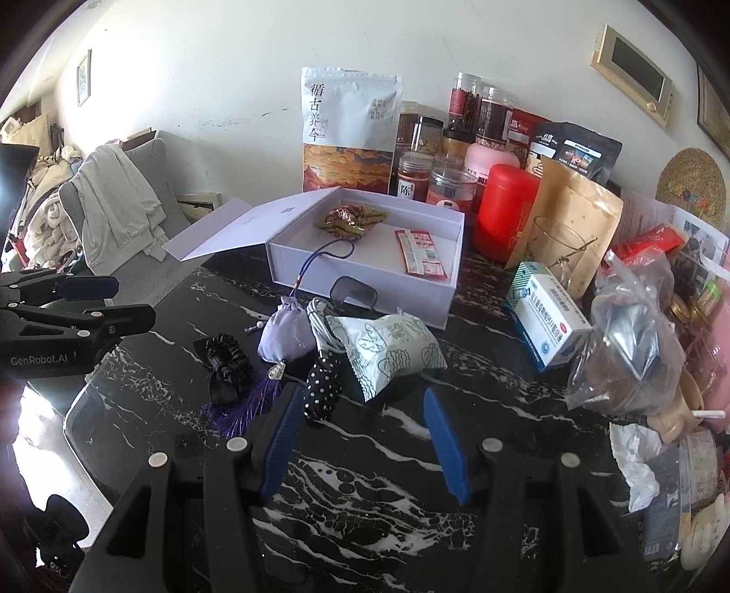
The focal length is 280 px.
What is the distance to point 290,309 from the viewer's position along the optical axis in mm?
282

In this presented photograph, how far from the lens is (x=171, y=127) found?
703 millimetres

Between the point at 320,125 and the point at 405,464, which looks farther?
the point at 320,125

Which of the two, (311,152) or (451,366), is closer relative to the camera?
(451,366)

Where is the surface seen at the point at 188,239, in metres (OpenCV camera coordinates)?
(-0.326, -0.142, 0.438)

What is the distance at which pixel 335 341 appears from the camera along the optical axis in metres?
0.249

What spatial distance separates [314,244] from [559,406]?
401 mm

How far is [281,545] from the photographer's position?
0.148 m

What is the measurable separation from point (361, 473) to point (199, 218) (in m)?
1.082

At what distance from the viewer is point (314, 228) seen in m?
0.416

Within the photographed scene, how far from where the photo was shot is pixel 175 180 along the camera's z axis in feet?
2.843

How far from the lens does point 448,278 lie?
1.218 feet

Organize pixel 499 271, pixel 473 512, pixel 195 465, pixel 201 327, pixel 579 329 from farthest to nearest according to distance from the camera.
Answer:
pixel 499 271 → pixel 201 327 → pixel 579 329 → pixel 473 512 → pixel 195 465

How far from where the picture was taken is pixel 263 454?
0.230ft

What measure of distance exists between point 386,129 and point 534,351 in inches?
15.99

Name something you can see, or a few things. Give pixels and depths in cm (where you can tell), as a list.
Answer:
- open white gift box [403,293]: 29.8 cm
- white-green snack packet [388,347]: 22.5 cm
- purple pouch [285,331]: 25.3 cm
- black scrunchie [226,365]: 24.3 cm
- medicine box [548,315]: 26.1 cm
- plastic bag [630,338]

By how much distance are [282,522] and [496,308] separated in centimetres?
34.5

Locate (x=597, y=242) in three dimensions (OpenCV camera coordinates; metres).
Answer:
(0.330, -0.102, 0.281)
